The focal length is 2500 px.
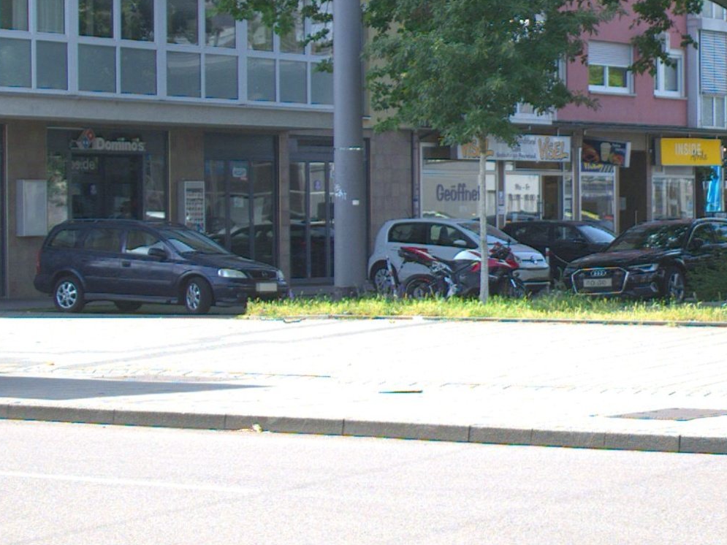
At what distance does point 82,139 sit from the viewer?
4644cm

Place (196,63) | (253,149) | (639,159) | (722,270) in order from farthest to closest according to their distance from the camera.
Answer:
(639,159), (253,149), (196,63), (722,270)

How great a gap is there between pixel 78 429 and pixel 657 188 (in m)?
47.5

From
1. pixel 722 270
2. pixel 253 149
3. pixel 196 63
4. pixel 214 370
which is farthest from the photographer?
pixel 253 149

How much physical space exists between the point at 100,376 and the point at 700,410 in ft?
23.7

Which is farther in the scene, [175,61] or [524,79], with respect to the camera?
[175,61]

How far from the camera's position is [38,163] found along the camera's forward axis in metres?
45.5

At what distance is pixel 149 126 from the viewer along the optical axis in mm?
46437

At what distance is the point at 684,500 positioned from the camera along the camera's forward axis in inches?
517

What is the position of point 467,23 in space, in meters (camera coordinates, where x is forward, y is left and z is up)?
(33.02, -1.38, 3.28)

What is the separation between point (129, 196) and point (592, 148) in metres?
16.4

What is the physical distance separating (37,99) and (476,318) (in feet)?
49.2

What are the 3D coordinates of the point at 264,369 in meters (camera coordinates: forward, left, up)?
(25.00, 0.99, -0.96)

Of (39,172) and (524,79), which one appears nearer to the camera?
(524,79)

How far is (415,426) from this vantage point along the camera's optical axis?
58.6 ft

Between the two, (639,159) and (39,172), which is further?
(639,159)

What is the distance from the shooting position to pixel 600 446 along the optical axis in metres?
16.7

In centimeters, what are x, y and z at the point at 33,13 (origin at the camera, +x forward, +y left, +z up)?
(4485, 587, 459)

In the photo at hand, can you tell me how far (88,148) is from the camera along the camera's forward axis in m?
46.7

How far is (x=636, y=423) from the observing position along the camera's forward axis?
1733cm

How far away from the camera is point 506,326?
96.0ft

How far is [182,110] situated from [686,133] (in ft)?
71.4

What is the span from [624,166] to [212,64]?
1819 centimetres
